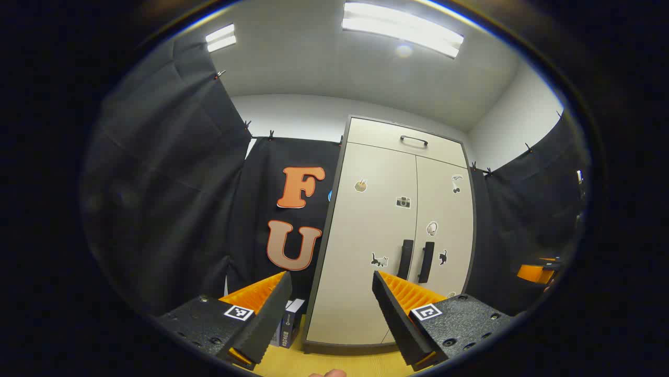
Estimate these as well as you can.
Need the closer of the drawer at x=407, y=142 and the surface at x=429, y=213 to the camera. the surface at x=429, y=213
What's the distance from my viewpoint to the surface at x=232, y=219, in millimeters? 907 millimeters
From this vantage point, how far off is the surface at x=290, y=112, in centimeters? 196.0 centimeters
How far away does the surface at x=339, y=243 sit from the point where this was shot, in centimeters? 44.1 centimeters
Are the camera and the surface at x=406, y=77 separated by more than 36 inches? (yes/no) yes
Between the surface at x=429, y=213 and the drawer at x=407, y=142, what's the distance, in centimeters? 31.4 centimeters
